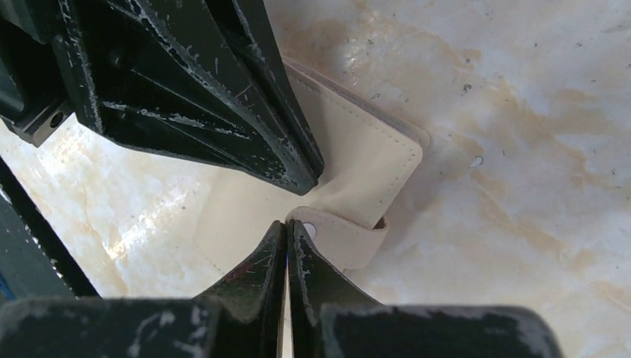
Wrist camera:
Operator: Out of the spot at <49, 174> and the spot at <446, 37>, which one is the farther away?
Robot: The spot at <49, 174>
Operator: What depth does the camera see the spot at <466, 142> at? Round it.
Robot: Approx. 0.16m
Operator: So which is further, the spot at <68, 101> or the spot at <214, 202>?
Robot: The spot at <214, 202>
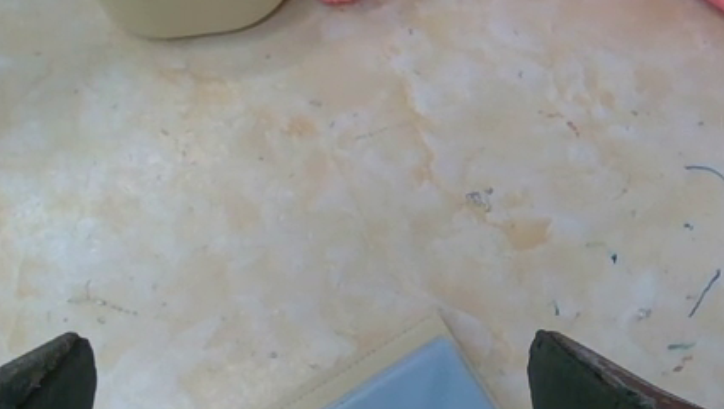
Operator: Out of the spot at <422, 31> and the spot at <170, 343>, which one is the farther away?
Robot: The spot at <422, 31>
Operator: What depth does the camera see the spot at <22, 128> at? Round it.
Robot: Approx. 0.35m
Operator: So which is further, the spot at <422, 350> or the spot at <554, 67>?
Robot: The spot at <554, 67>
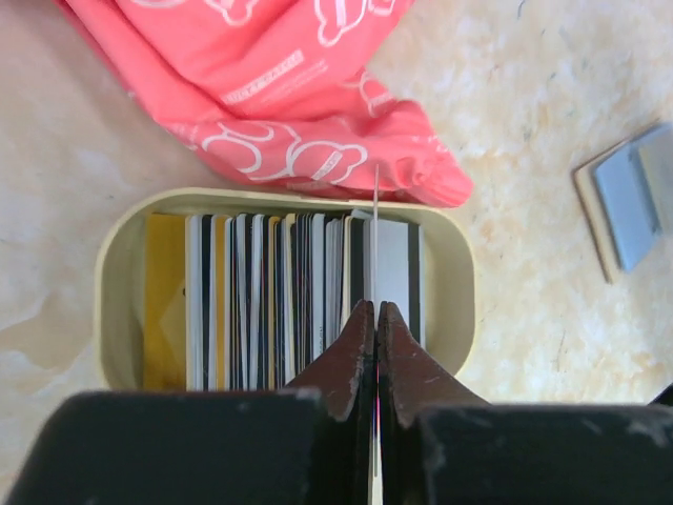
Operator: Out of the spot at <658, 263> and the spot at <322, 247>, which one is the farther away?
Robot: The spot at <658, 263>
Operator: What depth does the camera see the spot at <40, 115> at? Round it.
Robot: Approx. 0.21m
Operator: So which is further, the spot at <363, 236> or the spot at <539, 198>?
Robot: The spot at <539, 198>
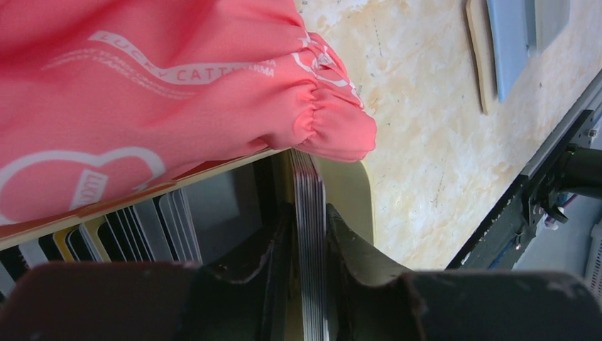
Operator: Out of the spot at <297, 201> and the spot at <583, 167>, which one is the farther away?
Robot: The spot at <583, 167>
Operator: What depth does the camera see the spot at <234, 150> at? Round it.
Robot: Approx. 0.07m
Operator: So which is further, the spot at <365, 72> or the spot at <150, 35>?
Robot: The spot at <365, 72>
